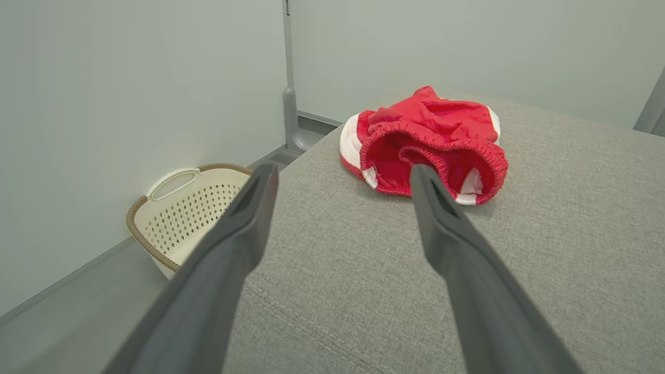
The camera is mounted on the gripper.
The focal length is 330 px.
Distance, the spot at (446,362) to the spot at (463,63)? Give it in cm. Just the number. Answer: 76.6
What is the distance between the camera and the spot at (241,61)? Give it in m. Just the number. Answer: 0.691
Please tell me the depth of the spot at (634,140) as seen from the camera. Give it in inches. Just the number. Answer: 15.1
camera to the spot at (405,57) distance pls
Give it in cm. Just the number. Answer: 85.2
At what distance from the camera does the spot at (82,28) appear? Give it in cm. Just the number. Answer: 43.3
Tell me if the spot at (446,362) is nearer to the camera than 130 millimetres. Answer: no
